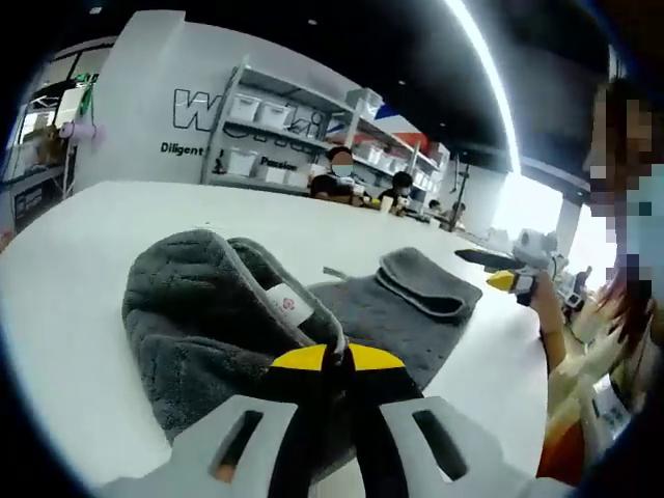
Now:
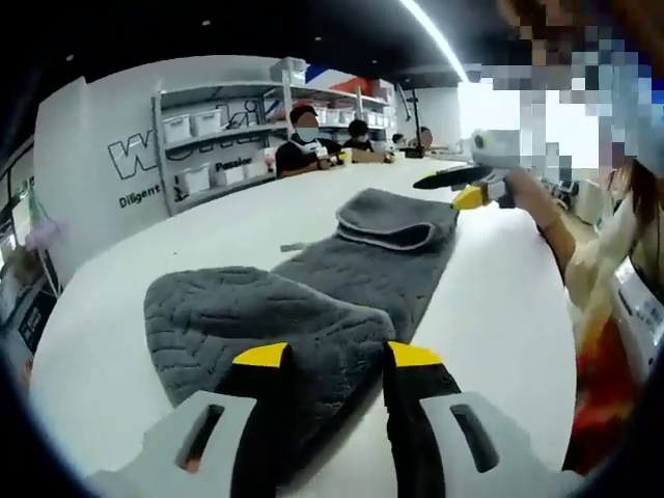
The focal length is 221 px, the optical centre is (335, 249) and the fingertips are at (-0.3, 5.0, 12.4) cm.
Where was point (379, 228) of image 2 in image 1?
[414, 287]
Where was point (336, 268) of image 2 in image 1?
[371, 308]
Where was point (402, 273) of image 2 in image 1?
[425, 333]
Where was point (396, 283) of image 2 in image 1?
[420, 340]
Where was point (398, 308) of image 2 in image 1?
[419, 361]
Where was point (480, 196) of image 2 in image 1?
[511, 282]
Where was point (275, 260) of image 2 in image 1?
[315, 278]
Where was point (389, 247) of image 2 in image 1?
[420, 307]
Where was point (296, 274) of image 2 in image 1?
[332, 299]
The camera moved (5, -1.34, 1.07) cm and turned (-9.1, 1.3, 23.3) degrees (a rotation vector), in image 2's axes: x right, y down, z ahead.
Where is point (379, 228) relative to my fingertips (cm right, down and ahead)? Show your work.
Match in image 1: (414, 287)
Lens distortion: too large to triangulate
Estimated depth ≈ 29.0 cm
Right of the camera = (x − centre x) × depth ÷ focal length = (379 − 335) × 29.0 ÷ 221 = 5.8 cm
Down from the camera = (y − centre y) × depth ÷ focal length = (228 − 249) × 29.0 ÷ 221 = -2.8 cm
Offset = (right, down, depth) − fingertips = (5.8, -2.8, 29.0) − (-0.3, 5.0, 12.4) = (6.1, -7.8, 16.6) cm
Between the fingers? no
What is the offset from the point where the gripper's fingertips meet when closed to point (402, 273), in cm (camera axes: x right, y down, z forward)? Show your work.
Match in image 1: (425, 333)
Lens distortion: too large to triangulate
Estimated depth ≈ 21.2 cm
Right of the camera ≈ 6.6 cm
Down from the camera ≈ 2.4 cm
Offset = (right, down, depth) − fingertips = (6.6, 2.4, 21.2) − (-0.3, 5.0, 12.4) = (6.9, -2.6, 8.8) cm
Between the fingers? no
